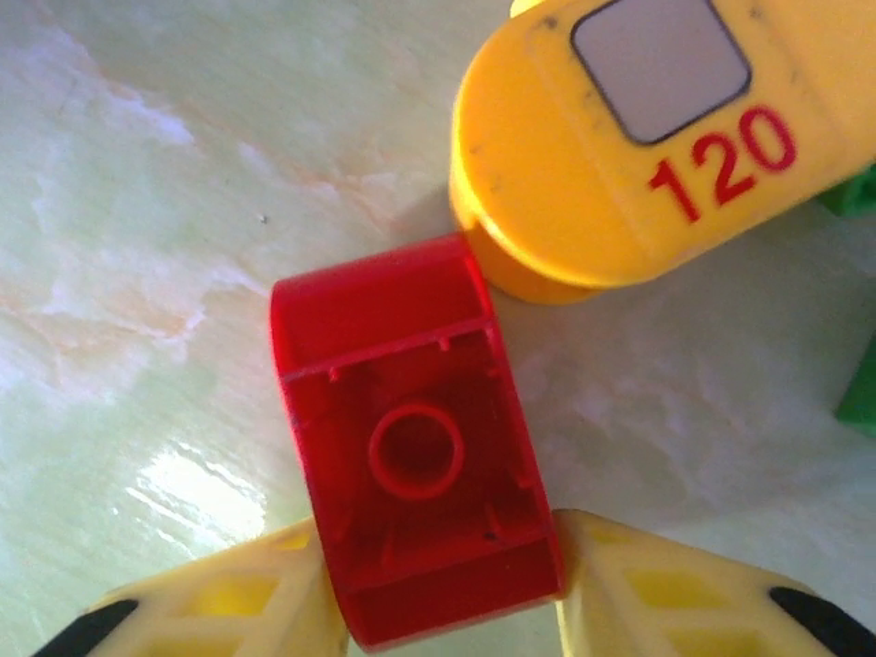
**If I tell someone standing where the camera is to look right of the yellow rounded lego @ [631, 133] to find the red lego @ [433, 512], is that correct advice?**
No.

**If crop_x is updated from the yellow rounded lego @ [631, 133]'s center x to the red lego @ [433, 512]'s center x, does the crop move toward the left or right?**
Left.

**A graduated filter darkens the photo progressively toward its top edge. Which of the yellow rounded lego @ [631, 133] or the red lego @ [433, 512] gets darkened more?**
The yellow rounded lego.

